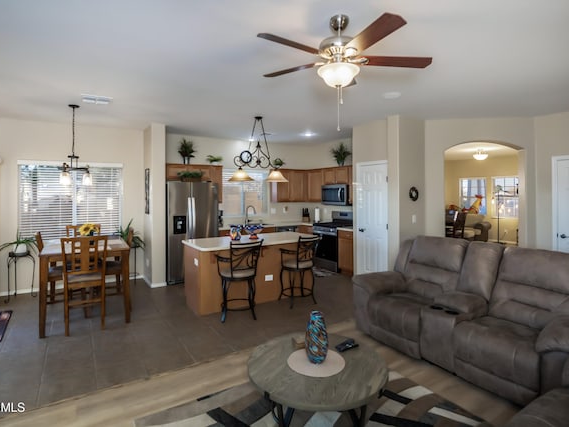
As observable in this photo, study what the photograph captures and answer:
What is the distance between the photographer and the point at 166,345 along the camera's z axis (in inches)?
134

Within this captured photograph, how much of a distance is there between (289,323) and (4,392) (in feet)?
8.79

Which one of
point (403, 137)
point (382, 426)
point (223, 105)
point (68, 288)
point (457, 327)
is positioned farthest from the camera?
point (403, 137)

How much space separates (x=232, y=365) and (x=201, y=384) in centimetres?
37

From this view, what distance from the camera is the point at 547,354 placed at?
227 cm

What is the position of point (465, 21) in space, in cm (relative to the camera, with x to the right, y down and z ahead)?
(127, -135, 242)

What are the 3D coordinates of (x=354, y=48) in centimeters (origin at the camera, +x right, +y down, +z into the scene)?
(44, -105, 218)

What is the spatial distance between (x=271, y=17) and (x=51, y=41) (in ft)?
5.74

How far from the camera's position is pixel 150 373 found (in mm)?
2868

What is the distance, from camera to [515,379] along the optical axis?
94.6 inches

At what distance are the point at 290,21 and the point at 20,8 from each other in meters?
1.77

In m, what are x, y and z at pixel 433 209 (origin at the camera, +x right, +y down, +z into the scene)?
(2.41, -0.07, 5.56)

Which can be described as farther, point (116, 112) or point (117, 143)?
point (117, 143)

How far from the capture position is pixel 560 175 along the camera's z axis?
523 centimetres

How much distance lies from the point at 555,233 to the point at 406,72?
3910 millimetres

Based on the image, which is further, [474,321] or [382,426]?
[474,321]

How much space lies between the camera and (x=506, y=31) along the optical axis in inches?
101

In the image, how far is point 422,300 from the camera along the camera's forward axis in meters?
3.45

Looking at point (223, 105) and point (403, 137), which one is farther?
point (403, 137)

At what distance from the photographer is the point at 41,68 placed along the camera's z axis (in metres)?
3.11

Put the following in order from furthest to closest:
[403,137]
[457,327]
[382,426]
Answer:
1. [403,137]
2. [457,327]
3. [382,426]

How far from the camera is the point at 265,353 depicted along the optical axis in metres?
2.33

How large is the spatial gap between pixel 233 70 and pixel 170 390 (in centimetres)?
286
